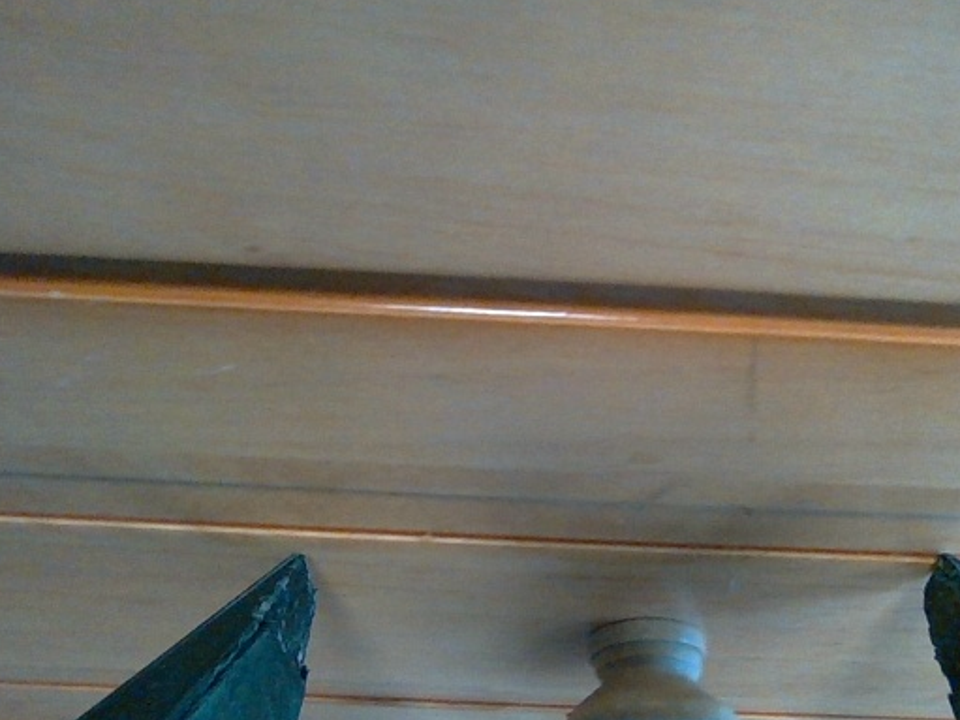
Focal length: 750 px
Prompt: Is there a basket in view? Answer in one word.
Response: No

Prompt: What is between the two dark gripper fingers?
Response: A wooden knob

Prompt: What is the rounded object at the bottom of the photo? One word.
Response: Knob

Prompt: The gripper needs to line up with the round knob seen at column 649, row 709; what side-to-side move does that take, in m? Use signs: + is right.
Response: 0.007

